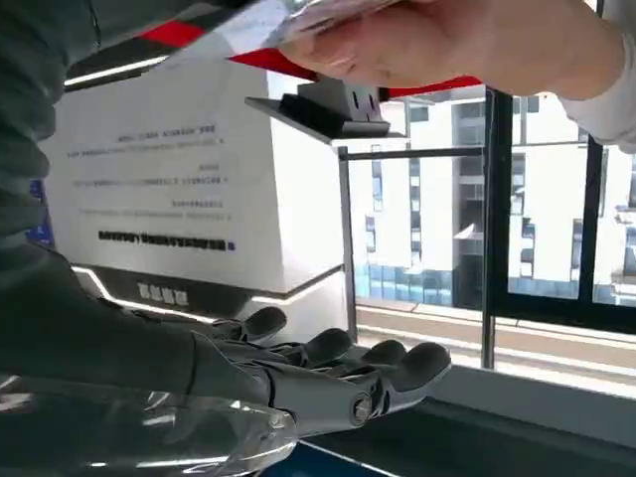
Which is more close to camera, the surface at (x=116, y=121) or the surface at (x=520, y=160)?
The surface at (x=520, y=160).

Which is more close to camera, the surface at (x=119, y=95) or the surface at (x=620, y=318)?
The surface at (x=620, y=318).

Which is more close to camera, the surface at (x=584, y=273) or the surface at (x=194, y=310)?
The surface at (x=584, y=273).

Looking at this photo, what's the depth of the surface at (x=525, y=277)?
341 cm.

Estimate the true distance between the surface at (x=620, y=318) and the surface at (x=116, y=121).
449 cm.

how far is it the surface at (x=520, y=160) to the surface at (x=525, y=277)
94 cm.

